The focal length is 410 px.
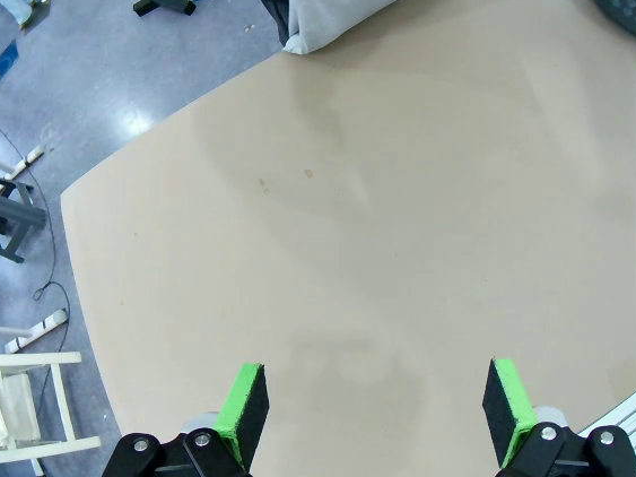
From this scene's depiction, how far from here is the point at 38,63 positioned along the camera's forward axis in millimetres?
2000

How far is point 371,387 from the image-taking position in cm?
40.4

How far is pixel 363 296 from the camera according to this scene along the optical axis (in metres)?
0.426

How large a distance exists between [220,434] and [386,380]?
33.6cm

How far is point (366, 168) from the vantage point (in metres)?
0.454

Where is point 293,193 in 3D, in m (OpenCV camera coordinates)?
(-0.029, -0.052, 0.469)

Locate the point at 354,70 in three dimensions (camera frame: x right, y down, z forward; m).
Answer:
(0.046, -0.211, 0.485)

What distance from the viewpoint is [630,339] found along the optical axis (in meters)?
0.345

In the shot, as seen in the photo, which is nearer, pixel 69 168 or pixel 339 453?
pixel 339 453

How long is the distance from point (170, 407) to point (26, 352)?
66.77 inches

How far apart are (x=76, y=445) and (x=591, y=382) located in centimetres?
173.2

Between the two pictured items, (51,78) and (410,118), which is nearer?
(410,118)

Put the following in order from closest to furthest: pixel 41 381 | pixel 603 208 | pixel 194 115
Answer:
pixel 603 208 → pixel 194 115 → pixel 41 381

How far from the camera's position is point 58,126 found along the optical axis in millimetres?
1803

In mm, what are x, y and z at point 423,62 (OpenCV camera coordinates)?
(132, -219, 467)

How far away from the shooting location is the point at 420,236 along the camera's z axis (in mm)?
425

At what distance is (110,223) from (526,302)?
1.757 ft

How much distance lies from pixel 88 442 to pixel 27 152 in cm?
156.1

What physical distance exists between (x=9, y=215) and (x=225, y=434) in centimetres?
197.5

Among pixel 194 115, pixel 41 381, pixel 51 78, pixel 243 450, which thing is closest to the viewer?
pixel 243 450

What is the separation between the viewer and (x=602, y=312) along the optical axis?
14.20 inches

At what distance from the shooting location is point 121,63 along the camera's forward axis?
1.784m
